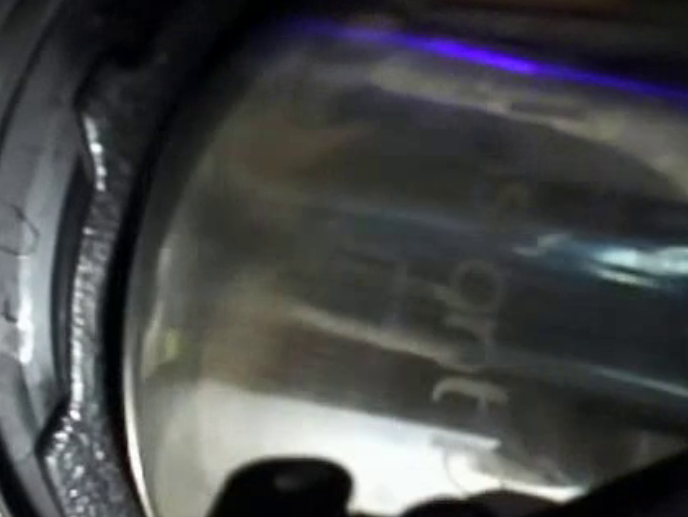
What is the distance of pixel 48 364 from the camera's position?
22.6 cm

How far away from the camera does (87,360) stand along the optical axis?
22.3cm

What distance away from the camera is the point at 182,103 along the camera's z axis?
0.210 meters

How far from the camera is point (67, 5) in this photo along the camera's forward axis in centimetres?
21.2

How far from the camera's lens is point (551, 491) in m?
0.155

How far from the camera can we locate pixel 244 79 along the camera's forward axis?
20.2 centimetres

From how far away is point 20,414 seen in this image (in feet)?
0.755

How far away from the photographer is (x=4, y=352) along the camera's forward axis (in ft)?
0.741

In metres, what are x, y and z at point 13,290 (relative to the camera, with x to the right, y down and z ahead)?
(-0.056, 0.006, 0.222)

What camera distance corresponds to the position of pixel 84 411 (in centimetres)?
22.7
